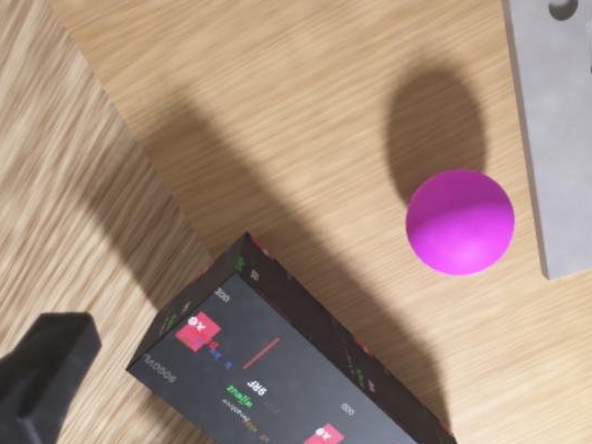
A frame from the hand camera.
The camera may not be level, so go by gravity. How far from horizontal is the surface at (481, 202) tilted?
37 degrees.

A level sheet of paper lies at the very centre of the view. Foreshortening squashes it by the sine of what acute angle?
74 degrees.

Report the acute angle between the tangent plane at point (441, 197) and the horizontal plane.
57 degrees.

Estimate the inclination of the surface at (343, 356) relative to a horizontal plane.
90 degrees.

